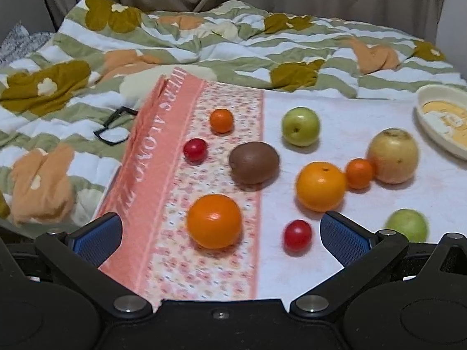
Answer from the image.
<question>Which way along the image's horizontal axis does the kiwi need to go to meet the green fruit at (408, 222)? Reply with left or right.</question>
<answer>right</answer>
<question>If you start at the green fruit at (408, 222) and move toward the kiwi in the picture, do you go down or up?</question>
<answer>up</answer>
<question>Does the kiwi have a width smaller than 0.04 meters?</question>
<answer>no</answer>
